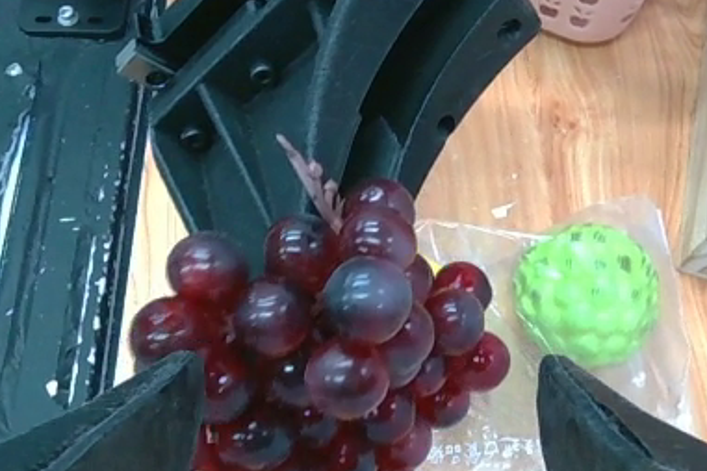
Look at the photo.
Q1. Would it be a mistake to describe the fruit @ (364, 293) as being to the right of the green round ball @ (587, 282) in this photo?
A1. yes

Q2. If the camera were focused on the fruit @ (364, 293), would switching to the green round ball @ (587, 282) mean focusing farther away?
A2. yes

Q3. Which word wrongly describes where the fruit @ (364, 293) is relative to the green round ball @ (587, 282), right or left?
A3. right

